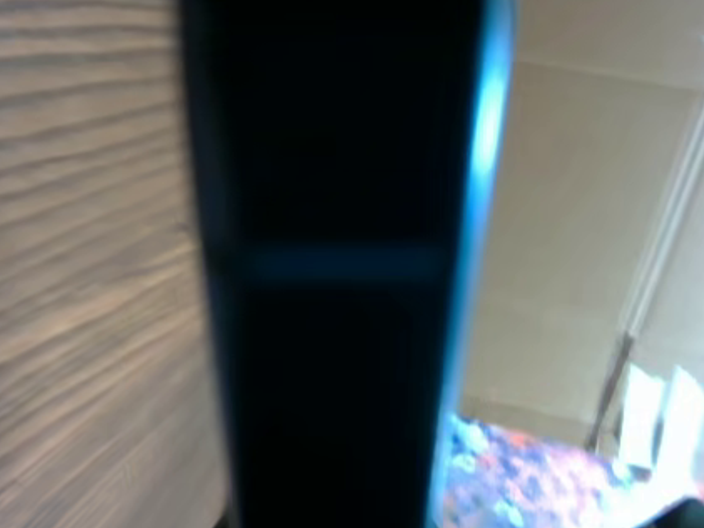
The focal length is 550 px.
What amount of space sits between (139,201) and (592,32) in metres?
0.786

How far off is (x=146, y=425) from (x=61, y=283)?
4.11 inches

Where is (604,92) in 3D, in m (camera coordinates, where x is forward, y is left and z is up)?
(0.804, -0.372, 0.253)

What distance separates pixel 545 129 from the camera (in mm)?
836

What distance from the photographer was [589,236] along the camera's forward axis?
873 millimetres

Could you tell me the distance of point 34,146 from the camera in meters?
0.141

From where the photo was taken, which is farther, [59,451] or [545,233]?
[545,233]

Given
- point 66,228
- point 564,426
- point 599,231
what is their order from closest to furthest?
1. point 66,228
2. point 599,231
3. point 564,426

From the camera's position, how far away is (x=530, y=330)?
3.093 ft

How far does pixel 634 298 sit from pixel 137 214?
878 mm

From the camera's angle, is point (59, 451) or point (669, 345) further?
point (669, 345)

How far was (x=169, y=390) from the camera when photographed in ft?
0.849

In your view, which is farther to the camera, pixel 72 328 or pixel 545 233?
pixel 545 233

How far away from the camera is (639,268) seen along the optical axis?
0.873 metres

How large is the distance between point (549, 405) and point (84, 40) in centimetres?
98.5

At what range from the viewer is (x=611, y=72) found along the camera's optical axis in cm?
79.3

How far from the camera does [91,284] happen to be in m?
0.179

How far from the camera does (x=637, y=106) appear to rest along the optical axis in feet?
2.626

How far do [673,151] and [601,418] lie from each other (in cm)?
46.8

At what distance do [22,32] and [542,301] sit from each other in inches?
35.35

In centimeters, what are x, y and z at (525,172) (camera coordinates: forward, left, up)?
(86.2, -27.4, 14.4)

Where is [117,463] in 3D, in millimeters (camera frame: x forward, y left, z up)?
(226, 98, -84)

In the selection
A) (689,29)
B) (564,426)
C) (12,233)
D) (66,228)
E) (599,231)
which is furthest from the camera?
(564,426)
